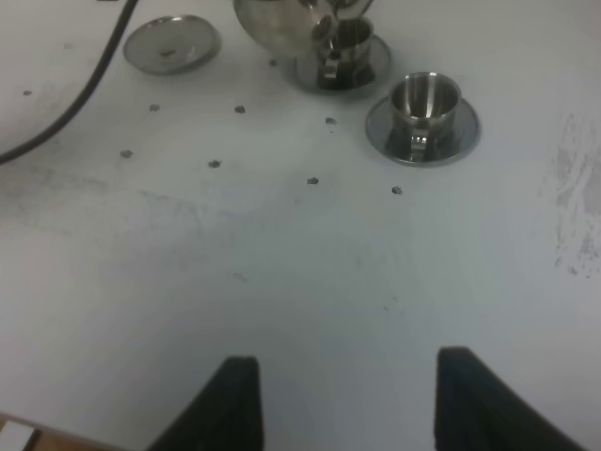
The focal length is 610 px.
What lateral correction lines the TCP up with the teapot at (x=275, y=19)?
left by 25 mm
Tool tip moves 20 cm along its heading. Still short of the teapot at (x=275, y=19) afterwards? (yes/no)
yes
